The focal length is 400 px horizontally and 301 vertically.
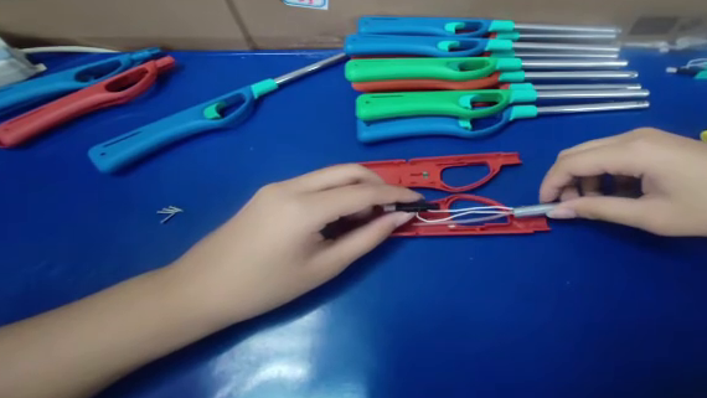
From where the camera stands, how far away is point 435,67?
29.8cm

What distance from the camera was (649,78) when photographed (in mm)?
328

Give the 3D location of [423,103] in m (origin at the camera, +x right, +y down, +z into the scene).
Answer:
(0.055, -0.100, 0.309)

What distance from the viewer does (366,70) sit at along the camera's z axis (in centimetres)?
29.9

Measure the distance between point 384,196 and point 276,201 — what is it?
6.2cm

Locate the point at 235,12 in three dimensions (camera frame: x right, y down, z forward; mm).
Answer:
(-117, -234, 364)

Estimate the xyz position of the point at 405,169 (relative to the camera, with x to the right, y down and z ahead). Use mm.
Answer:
(40, -28, 310)

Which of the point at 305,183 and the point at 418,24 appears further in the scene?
the point at 418,24

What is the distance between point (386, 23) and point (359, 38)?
4.3cm

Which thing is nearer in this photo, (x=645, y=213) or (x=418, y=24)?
(x=645, y=213)

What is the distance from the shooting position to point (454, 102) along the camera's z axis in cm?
30.8

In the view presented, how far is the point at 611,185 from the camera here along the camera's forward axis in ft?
0.849

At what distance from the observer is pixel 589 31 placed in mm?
345

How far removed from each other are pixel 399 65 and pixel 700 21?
13.96 inches

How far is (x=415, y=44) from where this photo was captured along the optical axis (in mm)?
324

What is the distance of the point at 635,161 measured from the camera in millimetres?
193

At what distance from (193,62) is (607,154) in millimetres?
407

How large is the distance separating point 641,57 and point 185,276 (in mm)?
461

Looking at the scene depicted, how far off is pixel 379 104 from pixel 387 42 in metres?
0.084

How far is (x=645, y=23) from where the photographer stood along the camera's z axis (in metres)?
0.331
